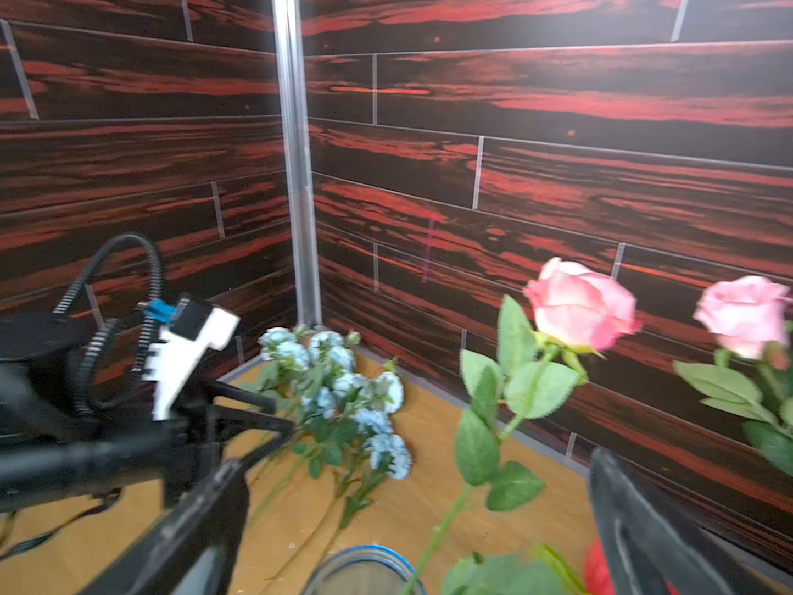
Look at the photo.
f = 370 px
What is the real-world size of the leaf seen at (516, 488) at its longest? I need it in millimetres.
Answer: 37 millimeters
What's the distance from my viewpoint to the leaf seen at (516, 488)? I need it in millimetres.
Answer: 252 millimeters
